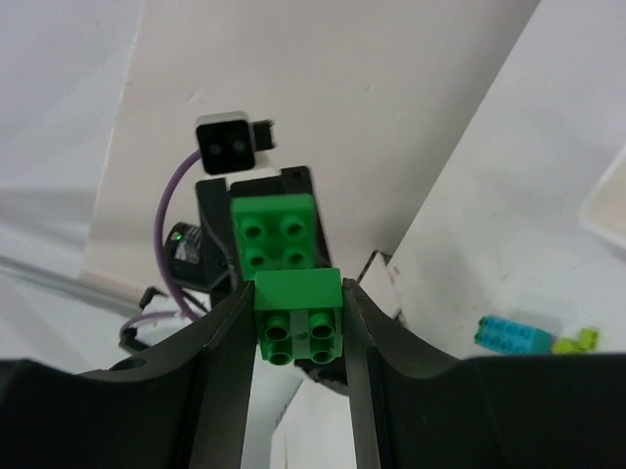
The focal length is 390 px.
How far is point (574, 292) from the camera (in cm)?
33.3
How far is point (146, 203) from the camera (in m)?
0.721
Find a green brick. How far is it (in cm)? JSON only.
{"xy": [298, 303], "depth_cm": 13.2}
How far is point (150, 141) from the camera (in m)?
0.671
